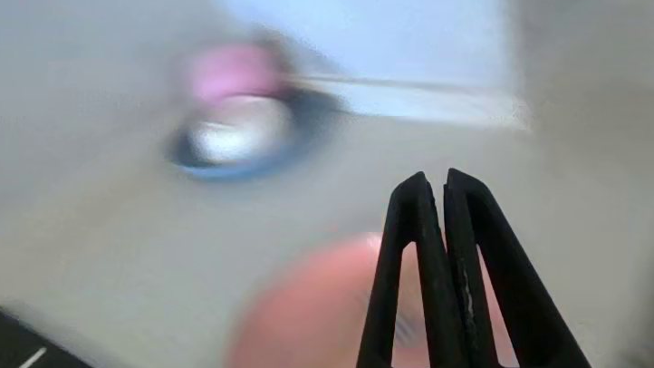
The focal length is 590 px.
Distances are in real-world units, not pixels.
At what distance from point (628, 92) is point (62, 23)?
623mm

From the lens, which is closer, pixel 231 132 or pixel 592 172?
pixel 592 172

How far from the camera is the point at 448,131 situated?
630 mm

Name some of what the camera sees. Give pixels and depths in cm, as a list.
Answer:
- plate (306, 327): 41.6 cm

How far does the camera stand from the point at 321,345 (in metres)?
0.402

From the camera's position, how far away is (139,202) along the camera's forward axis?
0.674 metres

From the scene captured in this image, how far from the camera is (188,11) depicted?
2.736 ft

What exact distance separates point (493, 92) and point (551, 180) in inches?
6.46

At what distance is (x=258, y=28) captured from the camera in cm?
80.8

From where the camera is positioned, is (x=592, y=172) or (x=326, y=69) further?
(x=326, y=69)

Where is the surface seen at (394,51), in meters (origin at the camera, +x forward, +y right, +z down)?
(0.692, 0.078, -0.153)

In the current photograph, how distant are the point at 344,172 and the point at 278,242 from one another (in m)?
0.119

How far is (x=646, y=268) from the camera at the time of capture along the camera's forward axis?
391 mm

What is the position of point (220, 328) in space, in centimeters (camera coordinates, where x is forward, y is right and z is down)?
(45.5, -8.0, 11.0)

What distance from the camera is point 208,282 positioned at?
0.511 metres

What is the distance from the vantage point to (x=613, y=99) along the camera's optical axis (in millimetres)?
595

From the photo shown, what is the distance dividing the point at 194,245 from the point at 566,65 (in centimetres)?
46.6
